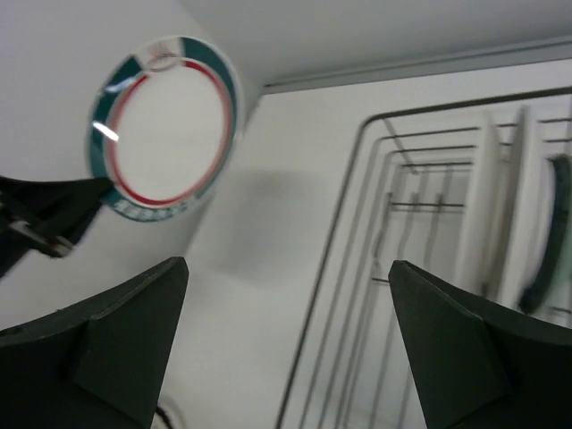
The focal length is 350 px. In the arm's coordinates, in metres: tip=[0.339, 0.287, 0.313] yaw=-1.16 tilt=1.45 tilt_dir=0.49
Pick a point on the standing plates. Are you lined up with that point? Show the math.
Standing plates: pixel (500, 214)
Where the gripper would land, going straight down: (452, 372)
Gap right in the image ≈ 0.092 m
Gap up in the image ≈ 0.091 m
Image right, in the arm's axes = (cos(yaw), sin(yaw)) = (cos(-1.16), sin(-1.16)) = (0.399, -0.917)
Image up, in the arm's axes = (-sin(yaw), cos(yaw)) = (0.917, 0.399)
Move = gap right × image right + gap up × image up = 0.092 × (0.399, -0.917) + 0.091 × (0.917, 0.399) = (0.120, -0.048) m
Target = tip + move = (0.339, 0.287) + (0.120, -0.048) = (0.459, 0.239) m
Distance to move = √(0.120² + (-0.048)²) = 0.129 m
Lined up (within 0.02 m)? 0.129 ≥ 0.02, so no
